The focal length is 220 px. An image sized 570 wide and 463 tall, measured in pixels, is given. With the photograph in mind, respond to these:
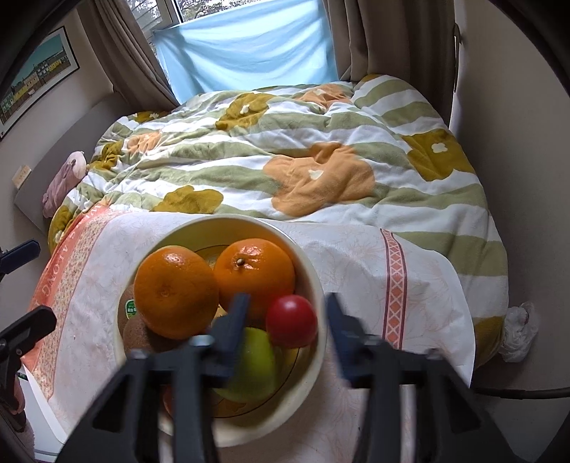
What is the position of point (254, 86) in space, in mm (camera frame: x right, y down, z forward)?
(-191, -965, 1075)

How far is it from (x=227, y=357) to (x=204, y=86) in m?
1.607

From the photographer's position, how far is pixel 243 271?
13.6 cm

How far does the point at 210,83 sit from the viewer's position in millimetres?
1095

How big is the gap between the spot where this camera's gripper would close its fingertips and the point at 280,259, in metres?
0.032

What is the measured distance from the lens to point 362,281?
170 mm

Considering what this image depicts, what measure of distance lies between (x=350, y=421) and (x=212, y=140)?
805 mm

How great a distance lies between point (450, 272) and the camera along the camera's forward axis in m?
0.159

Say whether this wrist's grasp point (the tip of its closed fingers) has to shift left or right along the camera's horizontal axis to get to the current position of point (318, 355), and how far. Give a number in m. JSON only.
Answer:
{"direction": "right", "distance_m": 0.019}

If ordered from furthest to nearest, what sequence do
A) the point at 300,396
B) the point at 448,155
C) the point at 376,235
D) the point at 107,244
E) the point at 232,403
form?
the point at 448,155, the point at 107,244, the point at 376,235, the point at 232,403, the point at 300,396

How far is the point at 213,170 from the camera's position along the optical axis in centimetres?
58.4

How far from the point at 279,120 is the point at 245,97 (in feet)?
0.997

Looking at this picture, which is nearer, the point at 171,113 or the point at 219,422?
the point at 219,422

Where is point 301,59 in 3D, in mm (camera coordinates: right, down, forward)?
(90, -1026, 896)

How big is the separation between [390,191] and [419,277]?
1.103 feet

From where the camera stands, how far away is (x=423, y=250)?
199 millimetres

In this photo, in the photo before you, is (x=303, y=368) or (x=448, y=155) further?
(x=448, y=155)

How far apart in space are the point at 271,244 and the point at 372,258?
0.092 meters

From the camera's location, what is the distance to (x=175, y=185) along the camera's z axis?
0.633m

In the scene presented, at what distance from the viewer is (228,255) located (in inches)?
5.75

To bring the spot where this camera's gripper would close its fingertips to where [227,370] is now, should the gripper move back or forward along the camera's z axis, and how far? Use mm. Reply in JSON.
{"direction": "back", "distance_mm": 64}

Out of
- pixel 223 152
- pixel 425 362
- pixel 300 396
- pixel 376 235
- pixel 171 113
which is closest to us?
pixel 425 362

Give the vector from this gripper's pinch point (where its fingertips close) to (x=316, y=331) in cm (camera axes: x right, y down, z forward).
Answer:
(1.8, 1.7, -0.6)

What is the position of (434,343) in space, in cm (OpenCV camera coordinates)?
(11.1, 7.5, 12.3)

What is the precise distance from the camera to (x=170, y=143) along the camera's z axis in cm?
77.0

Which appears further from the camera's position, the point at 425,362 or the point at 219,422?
the point at 219,422

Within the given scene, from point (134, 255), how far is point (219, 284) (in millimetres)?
188
